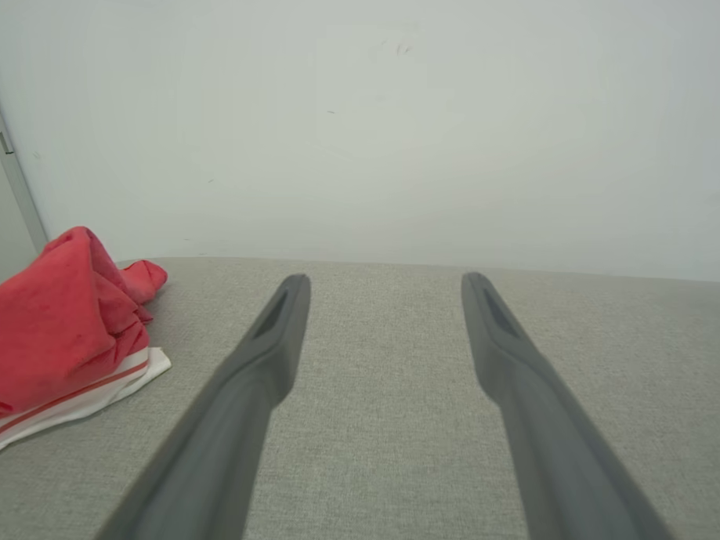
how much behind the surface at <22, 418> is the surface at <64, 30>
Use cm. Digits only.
33.0
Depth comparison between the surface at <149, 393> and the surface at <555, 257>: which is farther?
surface at <555, 257>
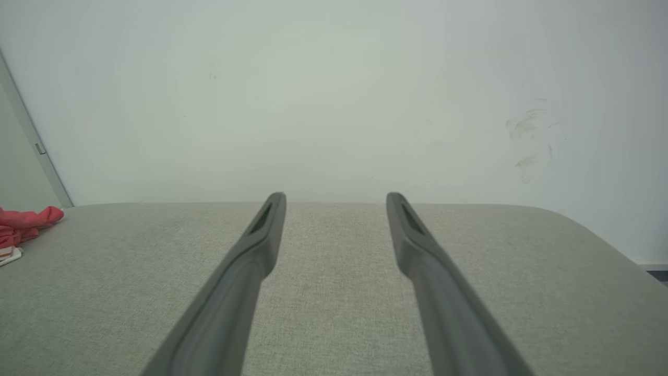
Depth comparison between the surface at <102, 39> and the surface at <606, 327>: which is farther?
surface at <102, 39>
